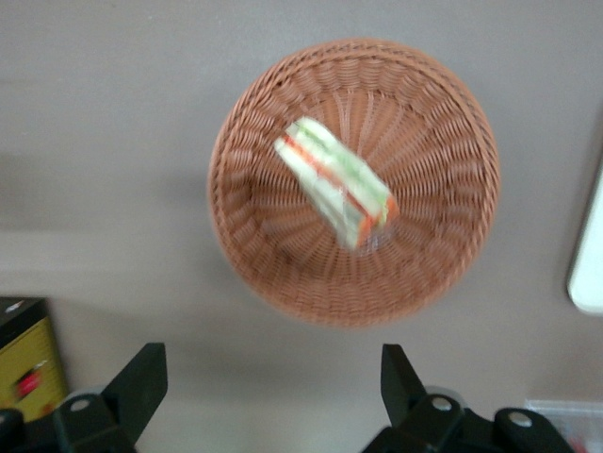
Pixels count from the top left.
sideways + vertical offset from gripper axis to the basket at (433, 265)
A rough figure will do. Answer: right by 16 cm / down by 3 cm
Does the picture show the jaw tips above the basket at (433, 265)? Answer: no
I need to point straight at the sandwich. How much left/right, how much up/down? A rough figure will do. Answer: right by 4 cm / up by 7 cm
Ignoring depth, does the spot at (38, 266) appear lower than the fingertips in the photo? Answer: no
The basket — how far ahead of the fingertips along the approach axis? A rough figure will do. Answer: 24 cm
